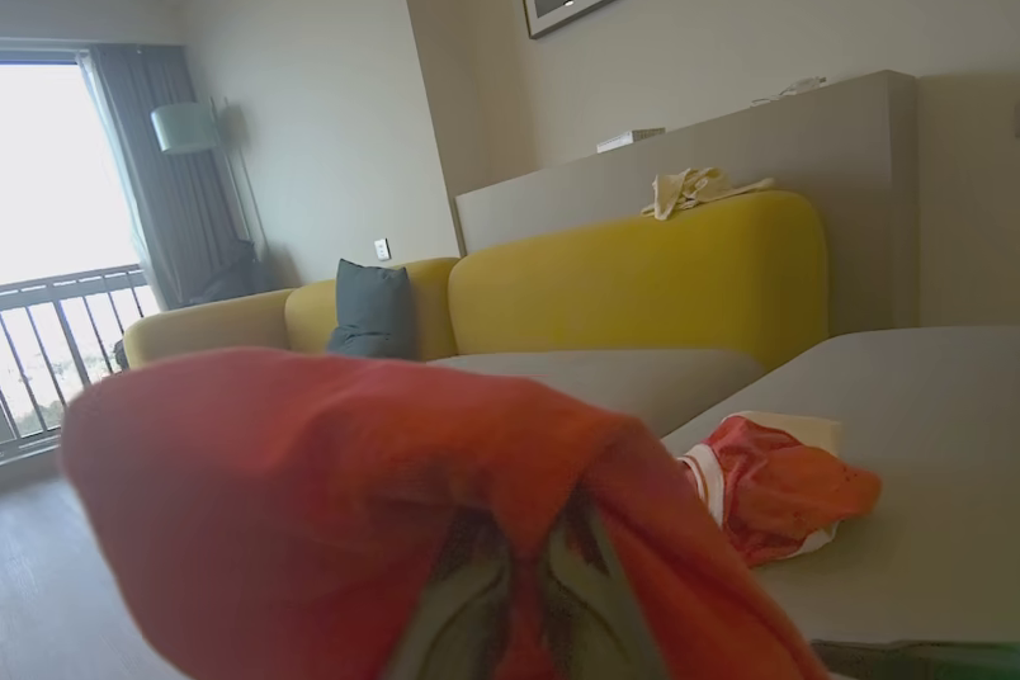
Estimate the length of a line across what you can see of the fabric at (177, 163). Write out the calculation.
Actual size ≈ 45.4 cm
Opposite edges: (125, 180), (214, 152)
Apparent size = √((214 − 125)² + (180 − 152)²) = 93 px
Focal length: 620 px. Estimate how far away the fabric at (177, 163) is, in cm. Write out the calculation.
Depth = focal length × actual size / apparent size = 620 × 45.4 / 93 = 302.7 cm
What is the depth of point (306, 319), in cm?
260.9
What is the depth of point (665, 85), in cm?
196.6
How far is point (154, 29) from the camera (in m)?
3.11
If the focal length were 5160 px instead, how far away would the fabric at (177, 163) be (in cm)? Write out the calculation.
Depth = focal length × actual size / apparent size = 5160 × 45.4 / 93 = 2519.0 cm
